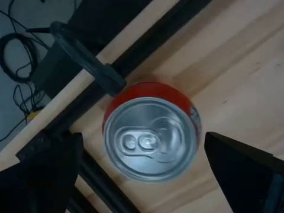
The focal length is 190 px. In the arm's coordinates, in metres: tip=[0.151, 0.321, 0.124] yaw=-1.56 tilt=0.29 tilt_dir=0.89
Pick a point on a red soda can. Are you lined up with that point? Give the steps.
Red soda can: pixel (150, 139)
Spot straight below the gripper: (143, 140)
Offset right in the picture ~ 0.004 m
Offset up in the picture ~ 0.001 m
Picture right, in the arm's axes = (cos(yaw), sin(yaw)) = (cos(-1.56), sin(-1.56)) = (0.011, -1.000)
Picture up, in the arm's axes = (-sin(yaw), cos(yaw)) = (1.000, 0.011)
Move = offset right * picture right + offset up * picture up = 0.004 * (0.011, -1.000) + 0.001 * (1.000, 0.011) = (0.001, -0.004) m
Goal = tip + move = (0.151, 0.321) + (0.001, -0.004) = (0.152, 0.317) m
Length of the move = sqrt(0.001**2 + (-0.004)**2) = 0.004 m
Lined up (within 0.02 m)? 0.004 < 0.02, so yes
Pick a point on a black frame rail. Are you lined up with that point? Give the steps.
Black frame rail: pixel (142, 45)
Spot straight below the gripper: (143, 140)
Offset right in the picture ~ -0.015 m
Offset up in the picture ~ 0.069 m
Picture right, in the arm's axes = (cos(yaw), sin(yaw)) = (cos(-1.56), sin(-1.56)) = (0.011, -1.000)
Picture up, in the arm's axes = (-sin(yaw), cos(yaw)) = (1.000, 0.011)
Move = offset right * picture right + offset up * picture up = -0.015 * (0.011, -1.000) + 0.069 * (1.000, 0.011) = (0.069, 0.016) m
Goal = tip + move = (0.151, 0.321) + (0.069, 0.016) = (0.220, 0.337) m
Length of the move = sqrt(0.069**2 + 0.016**2) = 0.071 m
Lined up (within 0.02 m)? 0.071 >= 0.02, so no
